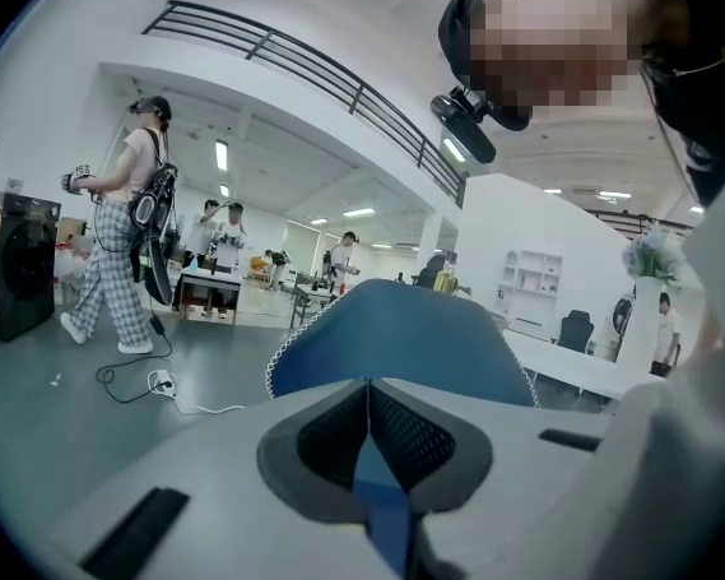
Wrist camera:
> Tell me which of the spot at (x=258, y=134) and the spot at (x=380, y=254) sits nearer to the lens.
The spot at (x=258, y=134)
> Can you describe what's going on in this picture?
A wide-angle view of a large white workspace shows a gripper near a blue surface while several people stand or walk around, some wearing headsets and backpacks.
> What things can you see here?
There are people, a black front-loading machine, tables, an office chair, white shelves, flowers, cables, a railing and ceiling lights.
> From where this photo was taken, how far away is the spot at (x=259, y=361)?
Around 1.34 meters
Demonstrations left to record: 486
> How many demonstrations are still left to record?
486 demonstrations
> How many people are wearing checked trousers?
One person
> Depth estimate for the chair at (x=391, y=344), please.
Around 0.29 meters
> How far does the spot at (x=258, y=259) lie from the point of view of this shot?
Around 5.62 meters
